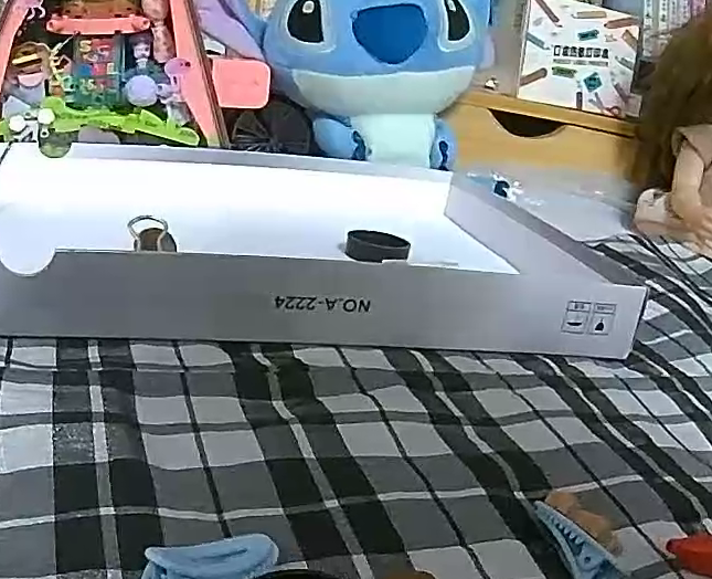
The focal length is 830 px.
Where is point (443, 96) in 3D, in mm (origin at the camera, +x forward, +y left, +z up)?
(547, -60, 131)

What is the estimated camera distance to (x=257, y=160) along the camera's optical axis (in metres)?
0.507

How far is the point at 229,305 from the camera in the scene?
0.297 meters

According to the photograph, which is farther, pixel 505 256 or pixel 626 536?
pixel 505 256

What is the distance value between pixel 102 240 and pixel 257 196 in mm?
139

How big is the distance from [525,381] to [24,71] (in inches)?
13.93

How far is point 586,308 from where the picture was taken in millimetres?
346

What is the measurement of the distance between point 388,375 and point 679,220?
0.416m

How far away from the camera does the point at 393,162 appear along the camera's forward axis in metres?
0.549

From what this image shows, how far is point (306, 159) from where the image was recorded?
51.9cm

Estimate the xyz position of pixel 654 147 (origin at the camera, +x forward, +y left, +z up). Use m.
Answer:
(0.675, -0.257, 0.128)

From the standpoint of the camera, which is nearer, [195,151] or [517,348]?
[517,348]

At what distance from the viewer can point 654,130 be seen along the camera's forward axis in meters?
0.672

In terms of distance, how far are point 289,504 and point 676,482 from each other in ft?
0.445

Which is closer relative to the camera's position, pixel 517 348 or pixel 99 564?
pixel 99 564

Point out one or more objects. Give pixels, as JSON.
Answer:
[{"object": "black ring", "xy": [375, 245]}, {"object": "metal ring", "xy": [149, 234]}]

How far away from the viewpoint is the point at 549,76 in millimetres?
681

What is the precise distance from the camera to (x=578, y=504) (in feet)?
0.731
